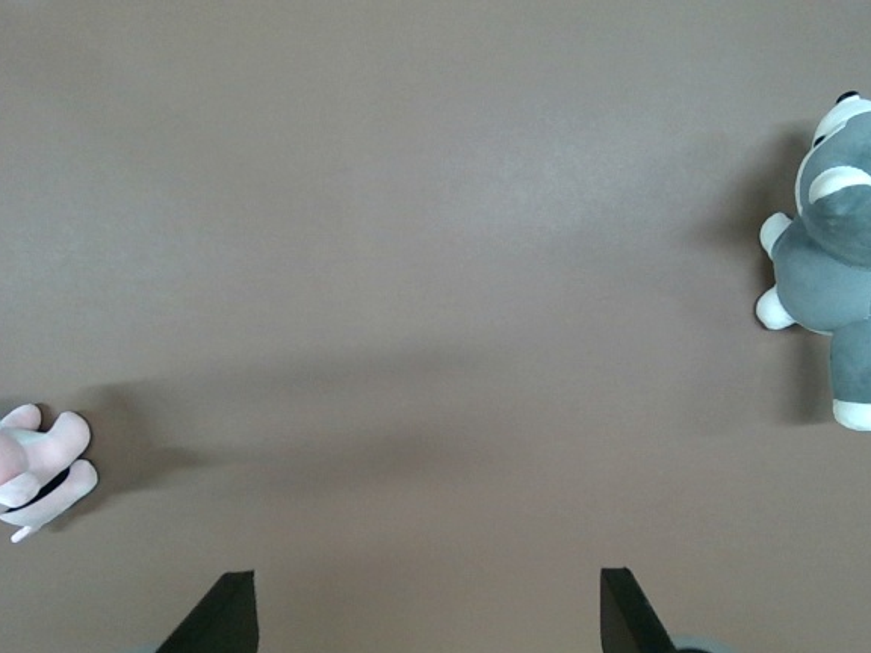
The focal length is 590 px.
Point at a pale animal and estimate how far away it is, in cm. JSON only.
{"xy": [35, 469], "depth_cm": 54.8}
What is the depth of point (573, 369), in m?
0.596
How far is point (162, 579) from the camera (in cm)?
65.3
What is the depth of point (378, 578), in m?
0.644
